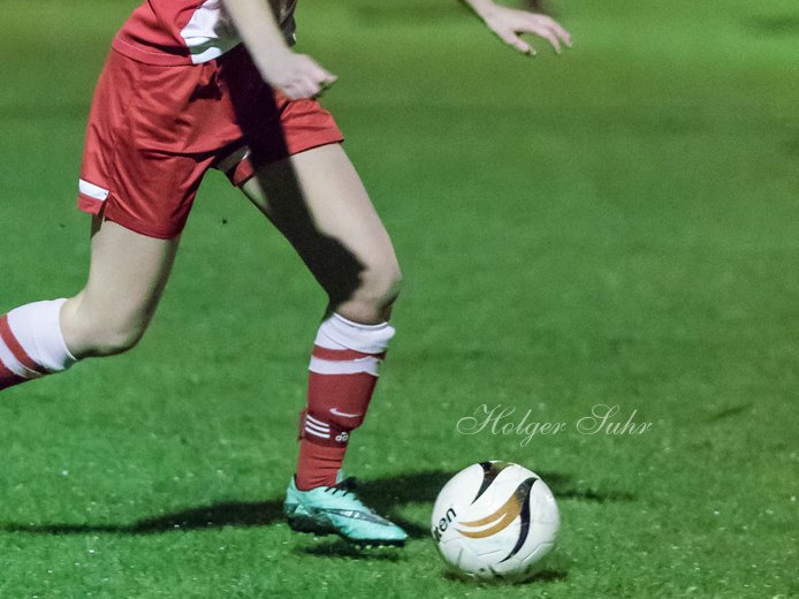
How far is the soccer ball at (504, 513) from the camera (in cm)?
864.1
